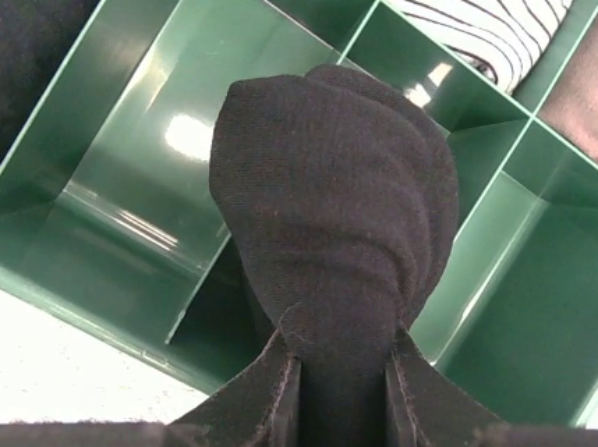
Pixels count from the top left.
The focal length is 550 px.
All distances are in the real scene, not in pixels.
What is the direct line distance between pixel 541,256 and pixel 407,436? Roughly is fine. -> 0.17 meters
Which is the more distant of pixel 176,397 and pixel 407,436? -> Pixel 176,397
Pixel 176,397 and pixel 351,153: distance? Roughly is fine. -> 0.16 meters
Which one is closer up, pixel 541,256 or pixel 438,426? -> Pixel 438,426
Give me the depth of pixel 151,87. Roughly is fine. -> 0.22 meters
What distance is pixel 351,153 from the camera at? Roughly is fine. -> 0.11 meters
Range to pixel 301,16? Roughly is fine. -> 0.21 meters
